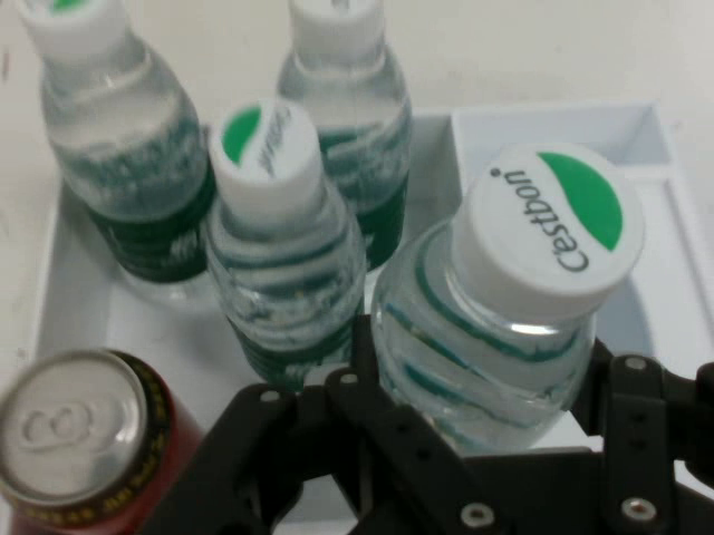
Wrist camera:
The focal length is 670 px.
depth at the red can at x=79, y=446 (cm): 22.7
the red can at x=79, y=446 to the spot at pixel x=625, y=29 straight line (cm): 43.8
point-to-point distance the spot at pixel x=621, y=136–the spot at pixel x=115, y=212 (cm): 25.9
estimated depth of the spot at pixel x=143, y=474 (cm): 23.1
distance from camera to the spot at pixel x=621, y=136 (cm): 36.2
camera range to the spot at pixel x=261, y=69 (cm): 45.8
